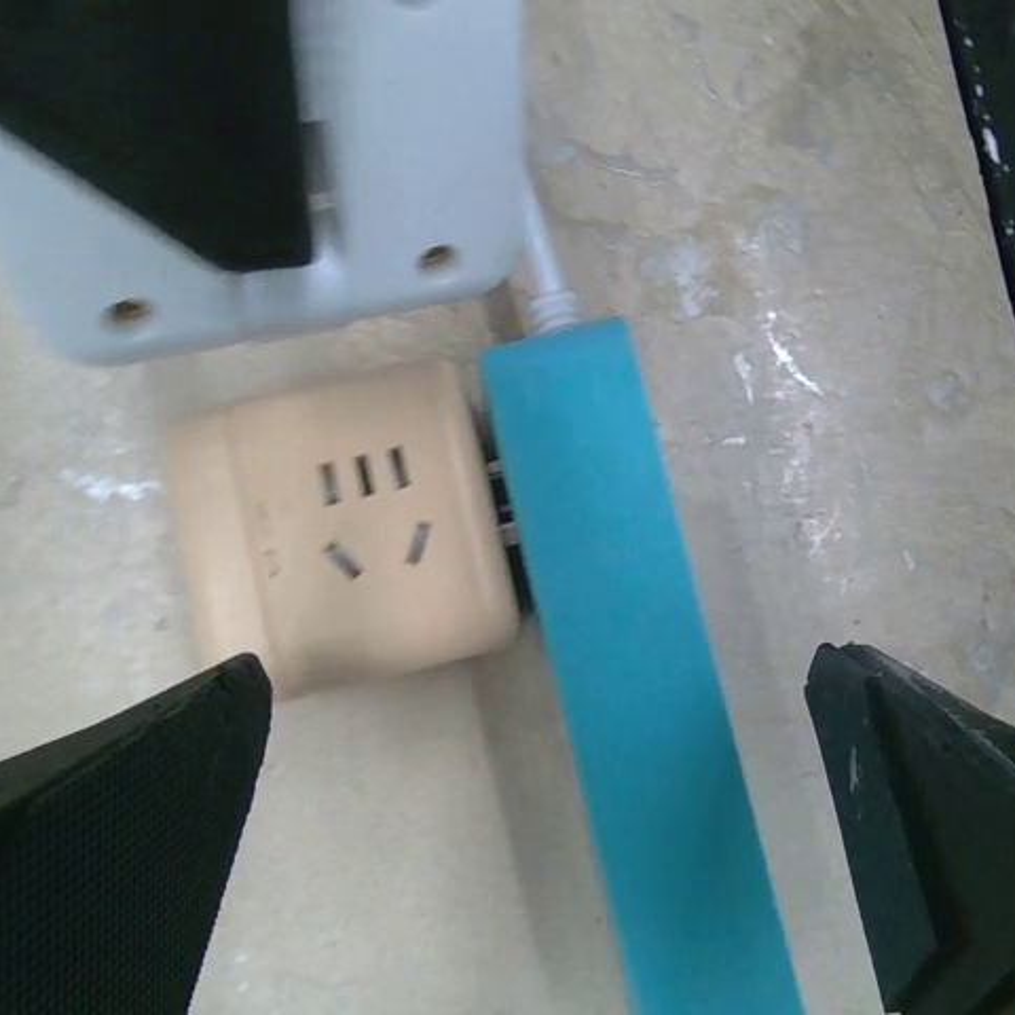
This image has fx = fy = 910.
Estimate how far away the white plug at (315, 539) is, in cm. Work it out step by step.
Actual span: about 5.6 cm
Opposite edges: (186, 570), (491, 499)
Span in the image = sqrt((491 - 186)^2 + (570 - 499)^2) = 313 px
Depth = focal length * actual span / span in the image = 910 * 5.6 / 313 = 16.3 cm
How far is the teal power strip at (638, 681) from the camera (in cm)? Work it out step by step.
Actual span: about 3.0 cm
Opposite edges: (560, 700), (714, 663)
Span in the image = sqrt((714 - 560)^2 + (700 - 663)^2) = 158 px
Depth = focal length * actual span / span in the image = 910 * 3.0 / 158 = 17.3 cm
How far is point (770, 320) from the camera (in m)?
0.235
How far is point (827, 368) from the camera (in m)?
0.234
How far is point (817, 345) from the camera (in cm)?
23.5
